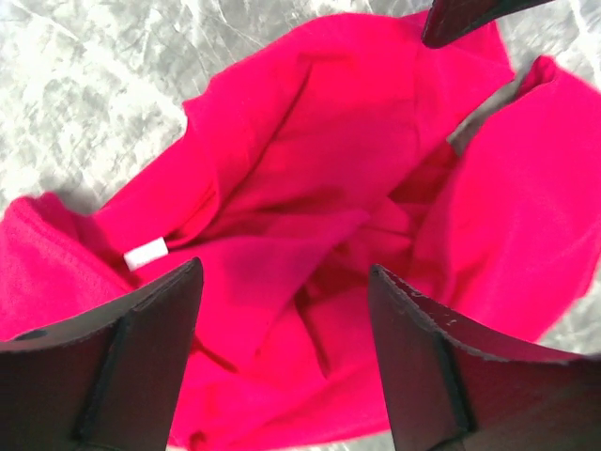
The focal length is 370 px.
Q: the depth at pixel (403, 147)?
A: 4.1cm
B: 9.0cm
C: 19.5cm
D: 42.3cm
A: C
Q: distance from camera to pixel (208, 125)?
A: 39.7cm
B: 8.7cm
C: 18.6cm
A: C
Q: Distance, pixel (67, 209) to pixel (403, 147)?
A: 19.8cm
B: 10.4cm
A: A
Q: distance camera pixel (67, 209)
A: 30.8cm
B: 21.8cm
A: B
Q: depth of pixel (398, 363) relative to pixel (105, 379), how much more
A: 2.7cm.
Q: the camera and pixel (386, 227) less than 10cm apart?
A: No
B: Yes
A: A
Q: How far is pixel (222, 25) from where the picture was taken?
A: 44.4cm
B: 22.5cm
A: B
